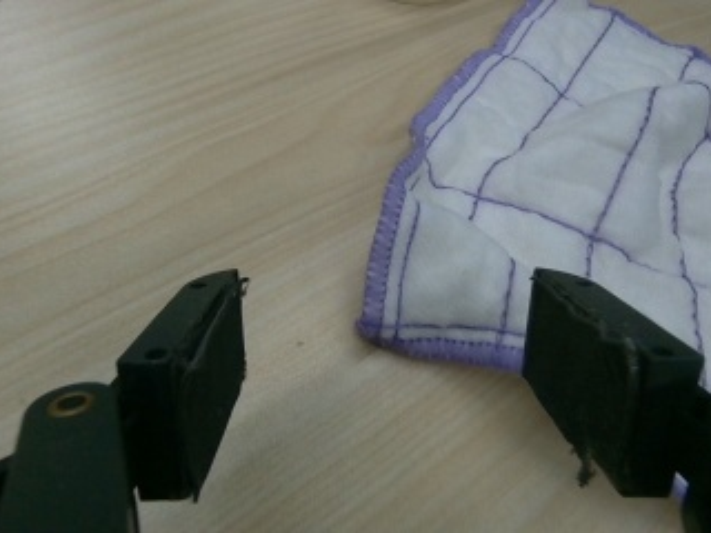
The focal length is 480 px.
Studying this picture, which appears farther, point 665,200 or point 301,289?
point 665,200

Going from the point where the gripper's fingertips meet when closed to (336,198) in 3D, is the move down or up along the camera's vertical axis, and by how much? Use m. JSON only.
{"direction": "up", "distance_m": 0.031}

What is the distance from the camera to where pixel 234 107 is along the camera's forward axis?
19.1cm

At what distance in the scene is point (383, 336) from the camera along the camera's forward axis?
0.15m

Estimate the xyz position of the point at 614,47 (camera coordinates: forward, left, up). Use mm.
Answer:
(255, -137, 116)

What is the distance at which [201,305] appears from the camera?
0.271 feet

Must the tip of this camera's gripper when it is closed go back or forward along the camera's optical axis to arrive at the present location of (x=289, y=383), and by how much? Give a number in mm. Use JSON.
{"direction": "forward", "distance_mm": 23}

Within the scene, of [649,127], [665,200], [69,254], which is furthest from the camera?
[649,127]

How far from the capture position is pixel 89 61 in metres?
0.19

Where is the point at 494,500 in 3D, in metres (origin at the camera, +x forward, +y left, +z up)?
(0.127, -0.037, -0.062)

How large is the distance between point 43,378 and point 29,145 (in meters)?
0.09

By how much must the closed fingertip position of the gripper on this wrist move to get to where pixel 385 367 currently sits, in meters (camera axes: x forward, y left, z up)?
(0.029, 0.000, -0.023)

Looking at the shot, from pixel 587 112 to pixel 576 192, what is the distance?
53mm

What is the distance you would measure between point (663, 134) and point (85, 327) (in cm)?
24.4

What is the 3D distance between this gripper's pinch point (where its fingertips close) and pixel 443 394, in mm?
45

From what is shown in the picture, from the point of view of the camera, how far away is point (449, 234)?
157mm

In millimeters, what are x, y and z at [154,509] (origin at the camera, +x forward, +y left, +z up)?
(114, 48, -58)

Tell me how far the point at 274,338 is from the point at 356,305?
28mm

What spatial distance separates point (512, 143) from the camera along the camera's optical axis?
0.669 ft

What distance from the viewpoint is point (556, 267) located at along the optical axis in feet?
0.56

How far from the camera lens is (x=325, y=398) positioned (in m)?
0.14

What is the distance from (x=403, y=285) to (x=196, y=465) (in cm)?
9.2

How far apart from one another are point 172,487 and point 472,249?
113mm

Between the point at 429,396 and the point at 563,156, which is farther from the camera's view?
the point at 563,156

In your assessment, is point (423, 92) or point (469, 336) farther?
point (423, 92)

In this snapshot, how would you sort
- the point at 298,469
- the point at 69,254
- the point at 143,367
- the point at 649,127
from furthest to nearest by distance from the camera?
1. the point at 649,127
2. the point at 69,254
3. the point at 298,469
4. the point at 143,367

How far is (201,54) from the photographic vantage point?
0.673ft
